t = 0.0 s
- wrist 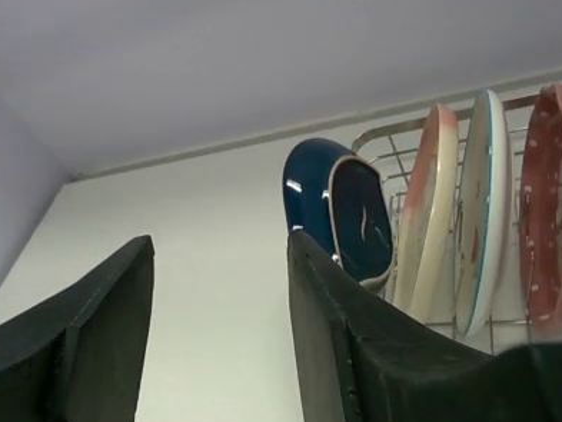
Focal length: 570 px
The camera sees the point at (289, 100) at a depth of 87 centimeters.
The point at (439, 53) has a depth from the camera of 75 centimeters.
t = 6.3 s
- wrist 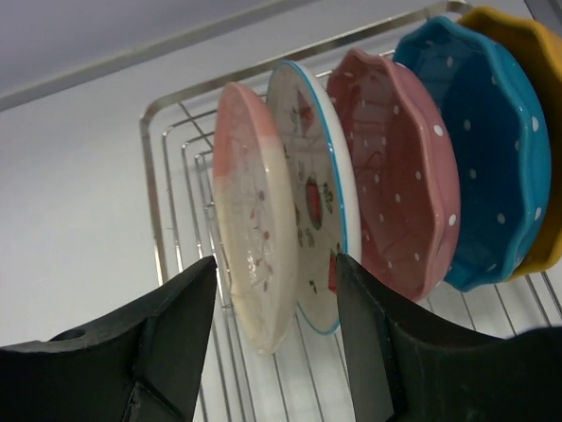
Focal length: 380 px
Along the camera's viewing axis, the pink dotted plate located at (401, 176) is 24 centimeters out.
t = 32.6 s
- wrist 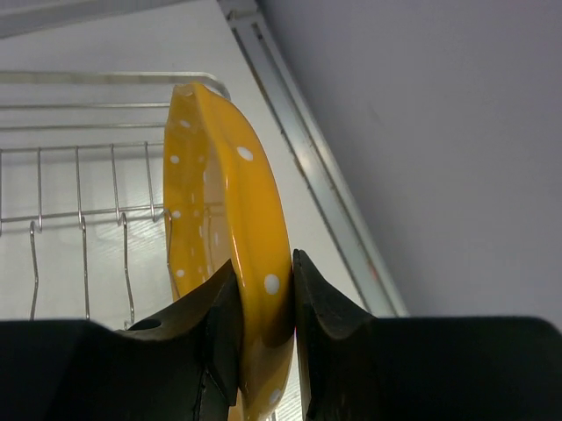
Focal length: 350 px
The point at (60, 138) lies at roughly 33 centimeters from the camera.
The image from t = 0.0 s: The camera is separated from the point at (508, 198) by 39 centimeters.
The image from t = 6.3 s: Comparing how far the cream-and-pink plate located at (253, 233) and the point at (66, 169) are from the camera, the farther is the point at (66, 169).
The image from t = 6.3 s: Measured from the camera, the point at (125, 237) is 43 centimeters away.
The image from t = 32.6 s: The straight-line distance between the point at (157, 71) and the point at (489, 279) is 39 centimeters.
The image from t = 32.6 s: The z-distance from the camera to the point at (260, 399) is 11 centimeters.
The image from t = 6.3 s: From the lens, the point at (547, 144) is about 19 centimeters away.
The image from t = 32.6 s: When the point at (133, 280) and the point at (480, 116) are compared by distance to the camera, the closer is the point at (480, 116).
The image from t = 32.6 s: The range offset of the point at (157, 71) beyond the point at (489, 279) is 8 centimeters.
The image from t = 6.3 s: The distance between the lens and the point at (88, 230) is 45 centimeters.
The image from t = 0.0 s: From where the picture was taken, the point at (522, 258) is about 52 centimeters away.
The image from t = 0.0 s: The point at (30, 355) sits 7 centimeters from the camera.
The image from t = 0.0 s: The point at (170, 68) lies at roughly 86 centimeters from the camera.
